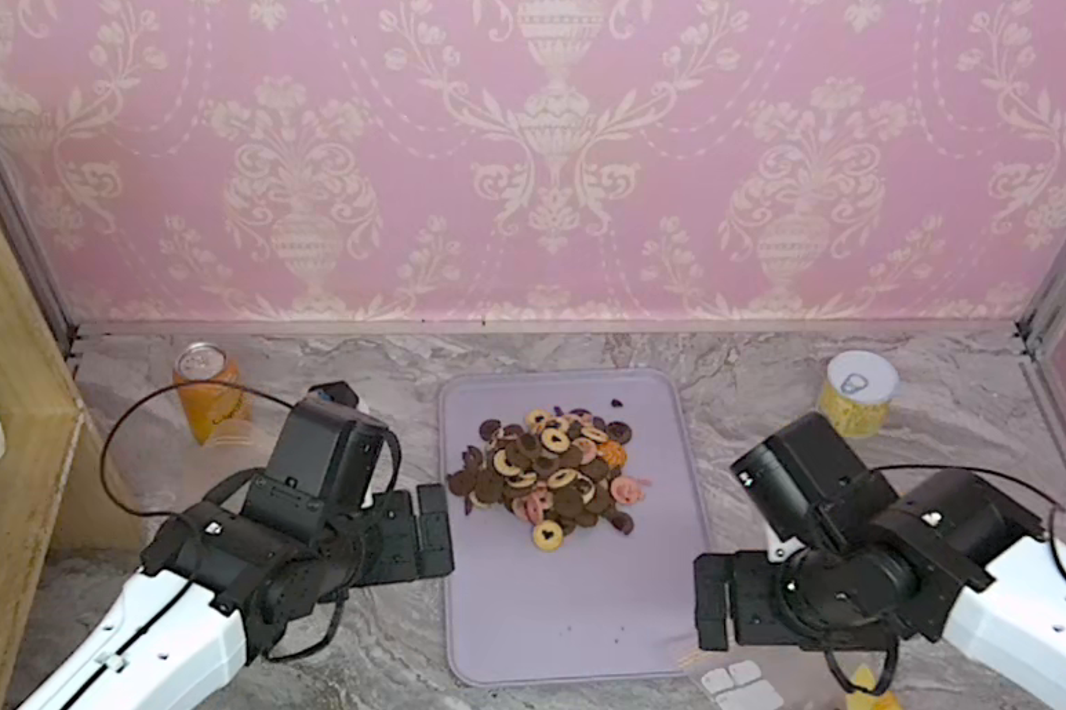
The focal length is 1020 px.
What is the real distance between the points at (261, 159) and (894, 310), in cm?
76.8
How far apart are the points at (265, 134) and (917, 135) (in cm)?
67.5
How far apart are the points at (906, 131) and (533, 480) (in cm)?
52.7
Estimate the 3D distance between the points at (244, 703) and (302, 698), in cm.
5.3
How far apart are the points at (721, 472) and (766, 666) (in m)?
0.252
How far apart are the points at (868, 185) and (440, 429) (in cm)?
53.2
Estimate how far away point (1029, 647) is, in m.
0.497
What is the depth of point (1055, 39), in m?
0.972
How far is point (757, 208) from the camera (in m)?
1.131
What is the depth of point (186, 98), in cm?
102.9
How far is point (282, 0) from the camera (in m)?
0.949
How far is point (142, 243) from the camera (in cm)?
117.8
